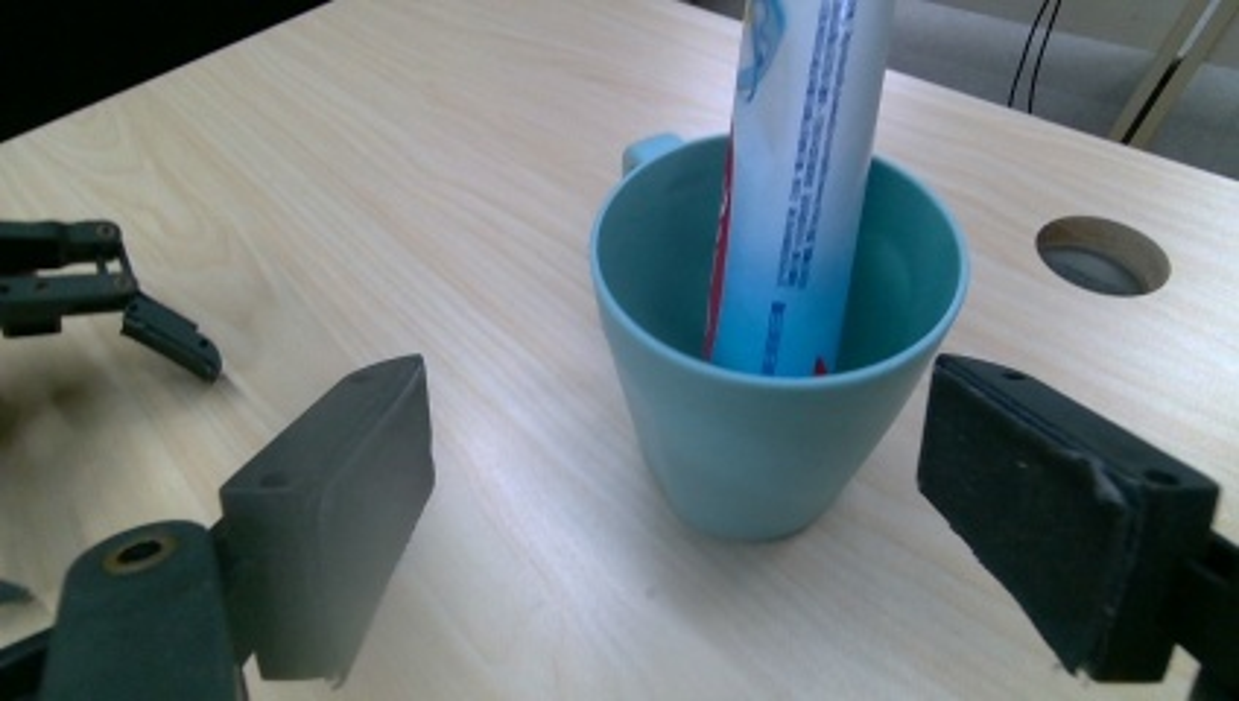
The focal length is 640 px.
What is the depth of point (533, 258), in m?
0.301
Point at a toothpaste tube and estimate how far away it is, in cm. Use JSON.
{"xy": [813, 39], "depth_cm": 12.8}
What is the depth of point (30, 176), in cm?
38.9
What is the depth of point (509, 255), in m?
0.305
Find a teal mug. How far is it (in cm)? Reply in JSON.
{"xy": [758, 445], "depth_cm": 14.7}
